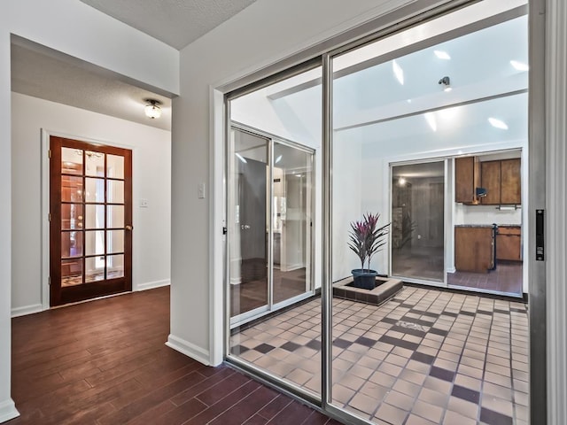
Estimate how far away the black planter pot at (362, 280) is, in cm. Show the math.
Edge pixels: (351, 274), (377, 274)
Real size ≈ 31.6 cm
Size in the image = 377 - 351 = 26 px
Focal length ≈ 290 px
Depth = focal length * real size / size in the image = 290 * 31.6 / 26 = 352.5 cm
